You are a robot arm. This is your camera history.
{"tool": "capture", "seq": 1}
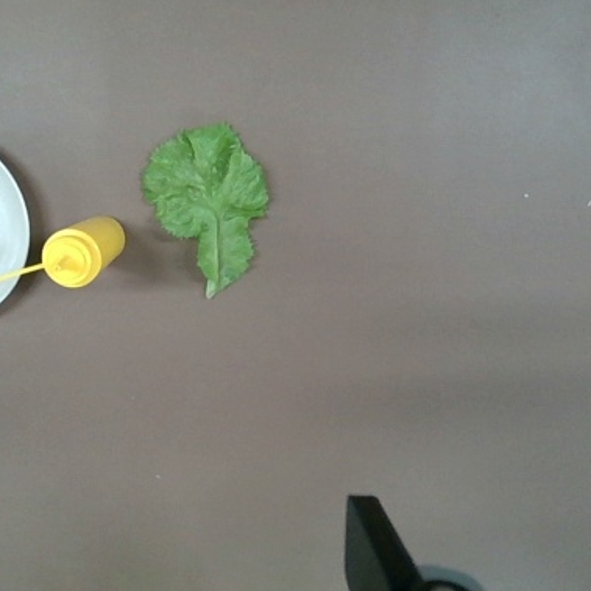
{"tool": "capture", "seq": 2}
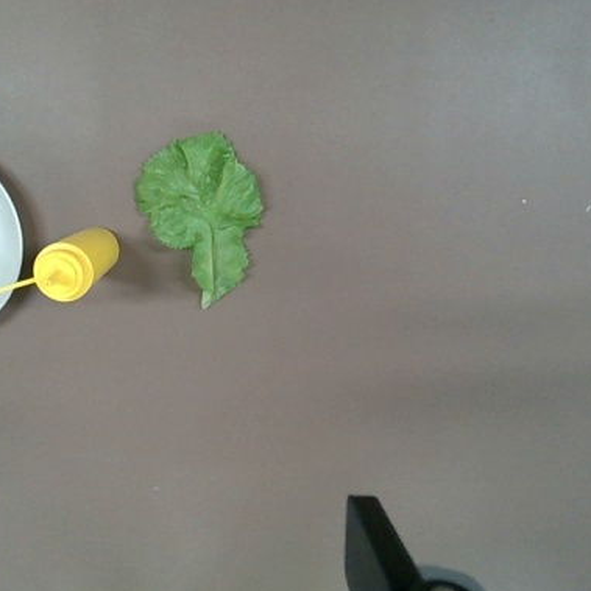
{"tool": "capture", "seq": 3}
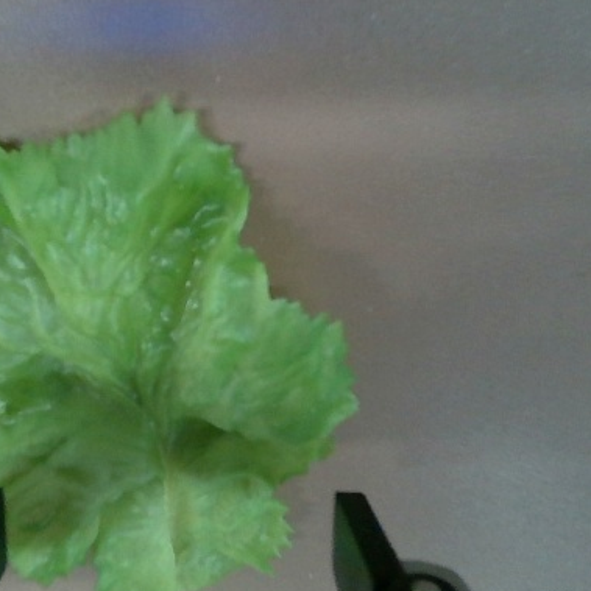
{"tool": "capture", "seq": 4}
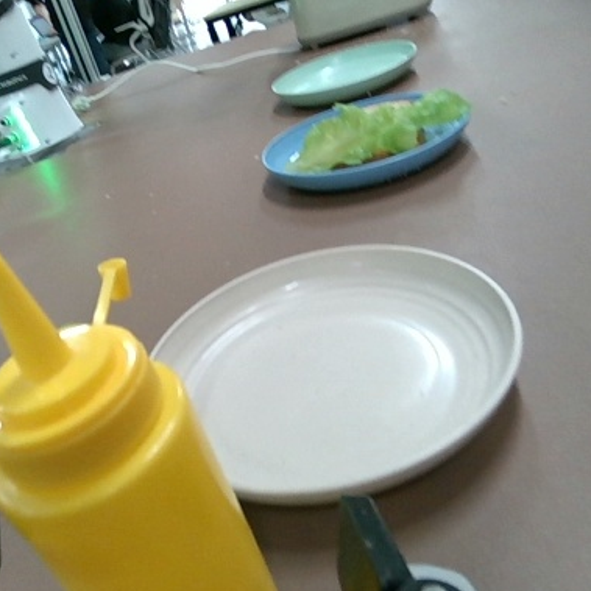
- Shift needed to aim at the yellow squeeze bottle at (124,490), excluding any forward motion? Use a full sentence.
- Lining up the fingers on the yellow squeeze bottle at (124,490) means moving them 0.7 centimetres left and 2.6 centimetres up.
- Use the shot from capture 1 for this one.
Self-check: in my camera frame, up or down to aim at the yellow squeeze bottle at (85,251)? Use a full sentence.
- To point straight at the yellow squeeze bottle at (85,251), the robot's hand shifts in its camera picture up.
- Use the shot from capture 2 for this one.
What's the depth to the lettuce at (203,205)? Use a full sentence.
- From where the picture was taken, the lettuce at (203,205) is about 58.9 centimetres away.
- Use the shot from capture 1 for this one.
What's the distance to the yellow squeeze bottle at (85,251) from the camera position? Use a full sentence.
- The distance between the lens and the yellow squeeze bottle at (85,251) is 47.4 centimetres.
